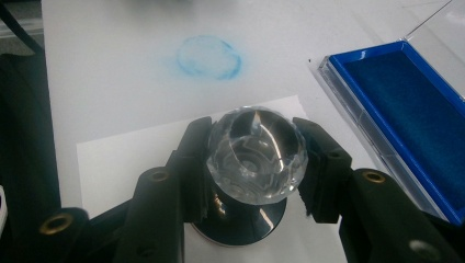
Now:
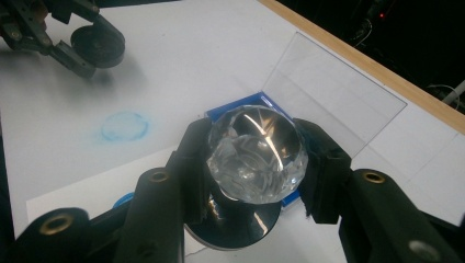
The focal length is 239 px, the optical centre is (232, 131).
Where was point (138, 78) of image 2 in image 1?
out of view
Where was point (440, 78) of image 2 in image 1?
out of view
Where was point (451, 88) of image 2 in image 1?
out of view
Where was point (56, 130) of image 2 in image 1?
[117, 47]
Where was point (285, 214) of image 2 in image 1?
hidden
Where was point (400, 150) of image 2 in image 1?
out of view
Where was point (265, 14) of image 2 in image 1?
out of view
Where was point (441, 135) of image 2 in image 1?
out of view
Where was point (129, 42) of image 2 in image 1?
out of view
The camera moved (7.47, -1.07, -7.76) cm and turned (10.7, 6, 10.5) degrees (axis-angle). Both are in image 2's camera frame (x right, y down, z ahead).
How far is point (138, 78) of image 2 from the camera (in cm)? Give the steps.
Same point in image 1: out of view, so can't triangulate
Estimated depth ≈ 31.9 cm
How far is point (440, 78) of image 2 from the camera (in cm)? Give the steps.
Same point in image 1: out of view, so can't triangulate
Estimated depth ≈ 141.6 cm
